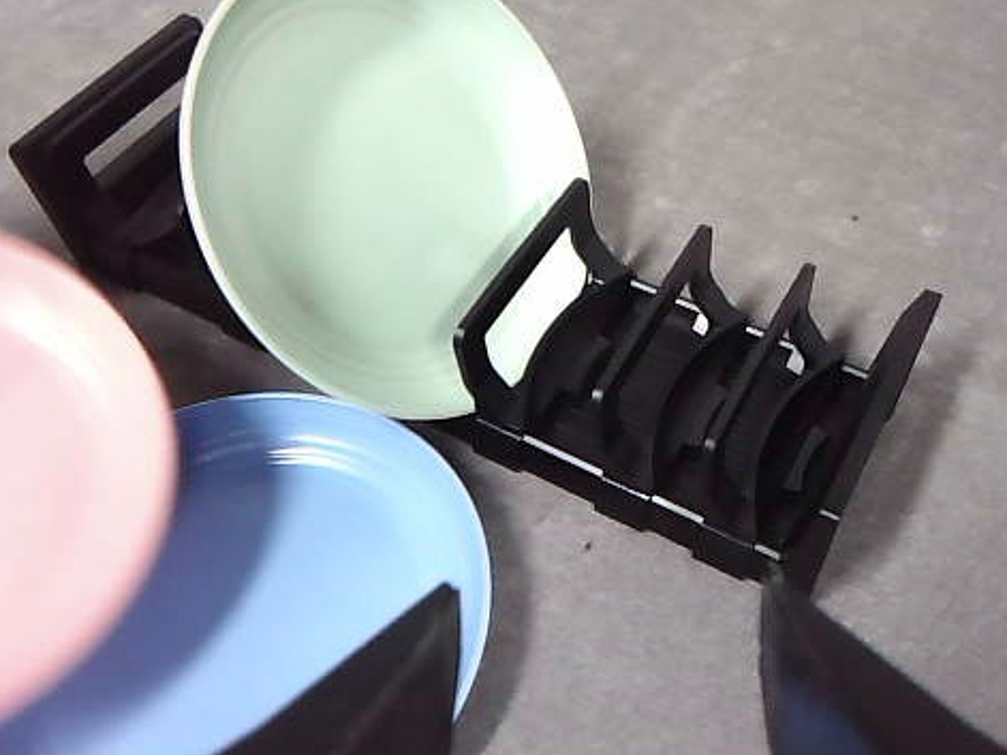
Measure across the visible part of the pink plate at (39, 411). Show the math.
True size ≈ 16.4 cm
Edges: (38, 692), (41, 251)
Size in pixels = √((41 - 38)² + (692 - 251)²) = 441 px
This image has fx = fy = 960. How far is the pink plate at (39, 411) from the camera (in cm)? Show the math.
Depth = focal length · true size / size in pixels = 960 · 16.4 / 441 = 35.7 cm
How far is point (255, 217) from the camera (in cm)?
37.8
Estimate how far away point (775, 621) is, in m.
0.109
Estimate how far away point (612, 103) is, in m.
0.575
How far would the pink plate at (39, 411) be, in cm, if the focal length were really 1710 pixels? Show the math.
Depth = focal length · true size / size in pixels = 1710 · 16.4 / 441 = 63.6 cm
